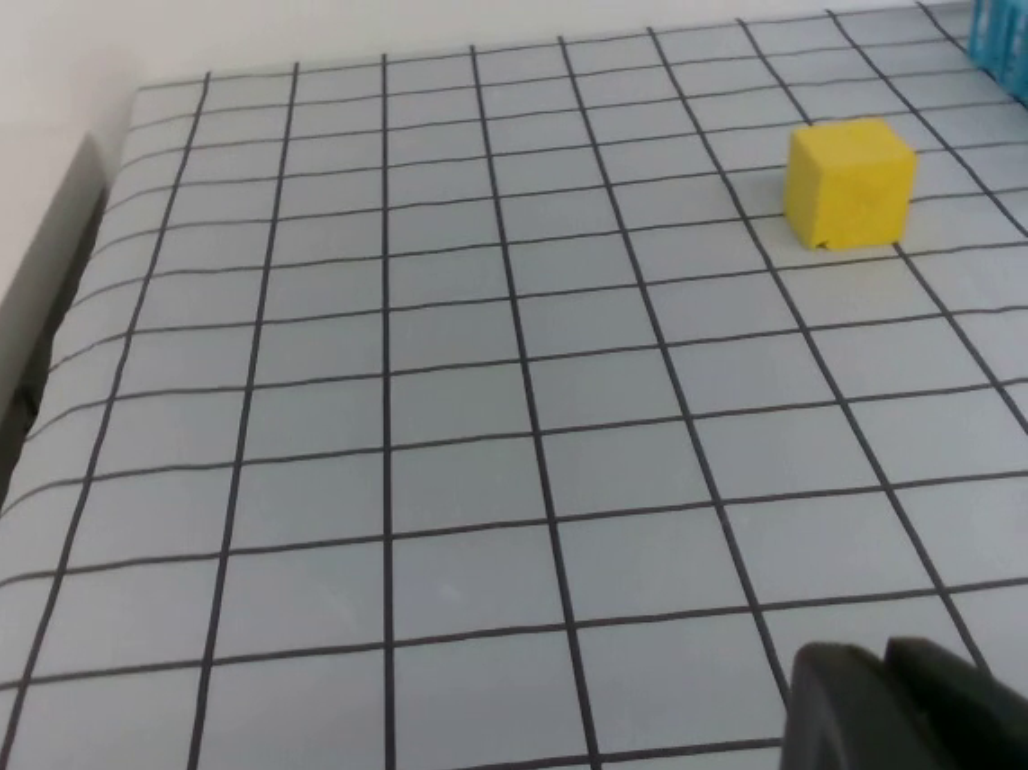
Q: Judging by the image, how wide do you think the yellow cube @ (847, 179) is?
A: About 0.047m
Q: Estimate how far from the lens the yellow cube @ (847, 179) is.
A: About 0.407m
